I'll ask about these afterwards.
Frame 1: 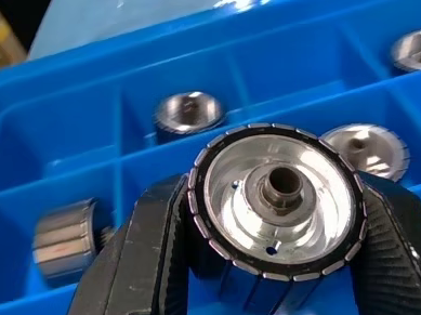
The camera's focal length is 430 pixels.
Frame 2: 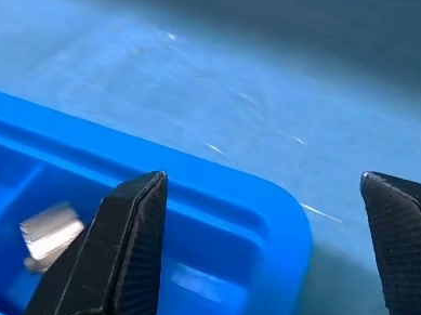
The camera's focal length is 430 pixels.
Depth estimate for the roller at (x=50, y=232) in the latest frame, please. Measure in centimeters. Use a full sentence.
The camera sees the roller at (x=50, y=232) in the latest frame at a depth of 15.7 cm.
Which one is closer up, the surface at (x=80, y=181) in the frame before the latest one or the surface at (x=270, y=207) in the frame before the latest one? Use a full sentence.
Measured from the camera, the closer of the surface at (x=80, y=181) in the frame before the latest one and the surface at (x=270, y=207) in the frame before the latest one is the surface at (x=270, y=207) in the frame before the latest one.
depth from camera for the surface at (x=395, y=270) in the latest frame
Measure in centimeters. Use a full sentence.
The photo places the surface at (x=395, y=270) in the latest frame at a depth of 8.5 cm.
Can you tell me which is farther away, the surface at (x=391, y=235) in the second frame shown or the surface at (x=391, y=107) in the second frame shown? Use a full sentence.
Depth comparison of the surface at (x=391, y=235) in the second frame shown and the surface at (x=391, y=107) in the second frame shown: the farther is the surface at (x=391, y=107) in the second frame shown.
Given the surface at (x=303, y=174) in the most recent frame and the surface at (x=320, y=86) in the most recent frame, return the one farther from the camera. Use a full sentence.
Of the surface at (x=303, y=174) in the most recent frame and the surface at (x=320, y=86) in the most recent frame, the camera is farther from the surface at (x=320, y=86) in the most recent frame.
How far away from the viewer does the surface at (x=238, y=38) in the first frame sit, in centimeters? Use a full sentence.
Along the camera's viewing axis, the surface at (x=238, y=38) in the first frame is 17.2 cm out.
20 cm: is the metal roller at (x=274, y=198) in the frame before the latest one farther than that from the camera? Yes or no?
no
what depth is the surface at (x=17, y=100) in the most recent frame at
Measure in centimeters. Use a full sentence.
From where the picture was taken, the surface at (x=17, y=100) in the most recent frame is about 17.3 cm away.
